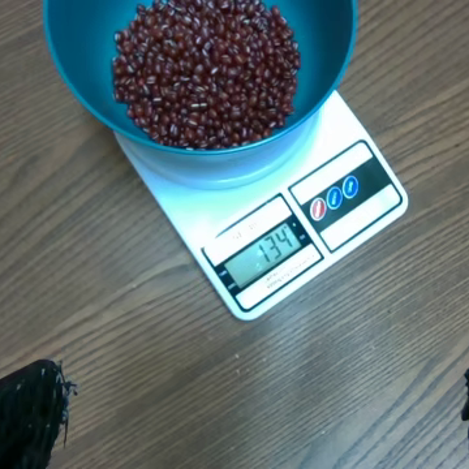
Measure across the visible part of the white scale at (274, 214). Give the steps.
Actual span ≈ 14.9 cm
Edge pixels: (179, 231), (353, 116)
Span in pixels = √((353 − 179)² + (231 − 116)²) = 209 px
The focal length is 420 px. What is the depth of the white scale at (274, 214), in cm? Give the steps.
Depth = focal length × actual span / span in pixels = 420 × 14.9 / 209 = 29.9 cm
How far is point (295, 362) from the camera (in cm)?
29.9
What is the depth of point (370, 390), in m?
0.30
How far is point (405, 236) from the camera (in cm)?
31.9
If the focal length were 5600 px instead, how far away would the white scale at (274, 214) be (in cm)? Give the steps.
Depth = focal length × actual span / span in pixels = 5600 × 14.9 / 209 = 399.2 cm
